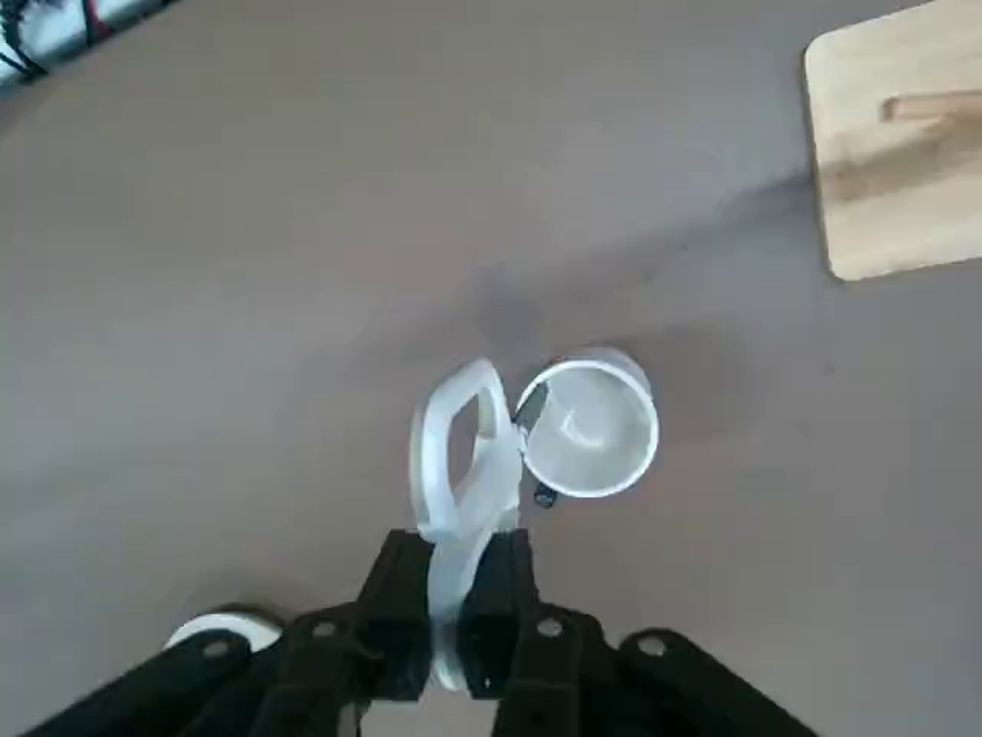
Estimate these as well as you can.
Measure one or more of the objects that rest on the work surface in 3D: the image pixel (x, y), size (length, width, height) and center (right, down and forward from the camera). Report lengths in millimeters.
white round object: [596, 432], [98, 94, 83], [75, 33, 438] mm

